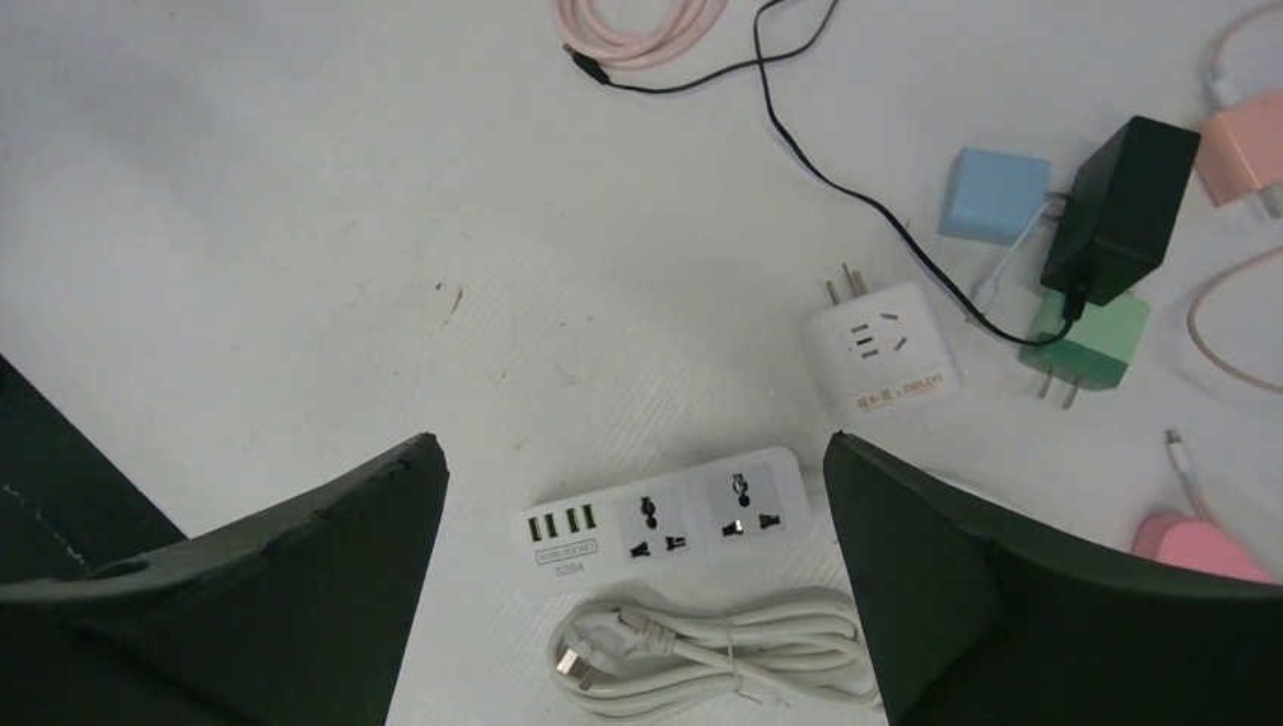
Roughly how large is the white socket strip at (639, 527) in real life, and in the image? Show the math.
Real span ≈ 15.5 cm
Endpoints: (517, 556), (803, 490)
Span in the image = √((803 − 517)² + (556 − 490)²) = 294 px
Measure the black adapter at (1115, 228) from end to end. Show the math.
Real span ≈ 8.2 cm
Endpoints: (1090, 301), (1153, 121)
Span in the image = √((1153 − 1090)² + (301 − 121)²) = 191 px
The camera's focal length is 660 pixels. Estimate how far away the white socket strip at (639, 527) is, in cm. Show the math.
Distance = focal length × real span ÷ span in the image = 660 × 15.5 ÷ 294 = 34.8 cm
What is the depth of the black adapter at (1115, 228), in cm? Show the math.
Distance = focal length × real span ÷ span in the image = 660 × 8.2 ÷ 191 = 28.3 cm
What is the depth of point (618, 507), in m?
0.344
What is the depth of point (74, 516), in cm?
44.3
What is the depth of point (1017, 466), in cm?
33.4
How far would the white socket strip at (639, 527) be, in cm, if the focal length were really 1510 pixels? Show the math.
Distance = focal length × real span ÷ span in the image = 1510 × 15.5 ÷ 294 = 79.6 cm
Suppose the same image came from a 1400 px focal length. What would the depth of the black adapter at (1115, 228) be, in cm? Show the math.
Distance = focal length × real span ÷ span in the image = 1400 × 8.2 ÷ 191 = 60.1 cm
